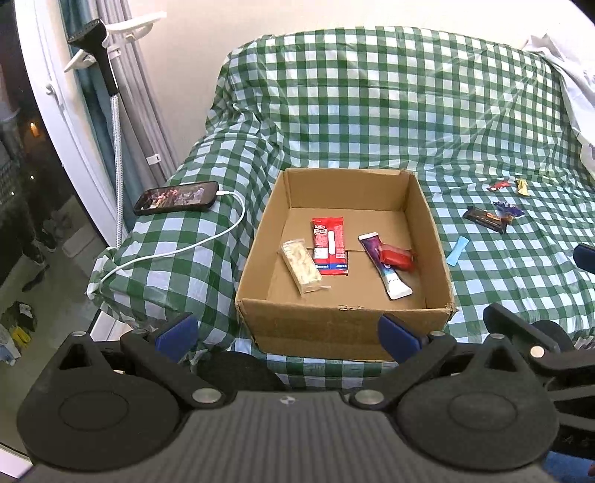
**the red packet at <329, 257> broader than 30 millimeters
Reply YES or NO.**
YES

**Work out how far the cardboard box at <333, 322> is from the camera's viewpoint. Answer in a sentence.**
The depth is 327 millimeters.

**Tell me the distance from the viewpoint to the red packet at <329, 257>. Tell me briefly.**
About 492 millimeters from the camera.

